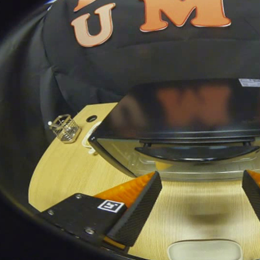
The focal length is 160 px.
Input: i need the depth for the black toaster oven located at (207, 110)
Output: 22.0 cm
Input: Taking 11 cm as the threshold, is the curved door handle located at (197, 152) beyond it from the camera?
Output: yep
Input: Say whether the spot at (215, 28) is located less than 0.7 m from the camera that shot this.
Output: yep
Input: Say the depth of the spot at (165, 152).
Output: 19.7 cm
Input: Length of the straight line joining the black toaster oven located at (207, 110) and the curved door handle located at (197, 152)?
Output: 8.9 cm
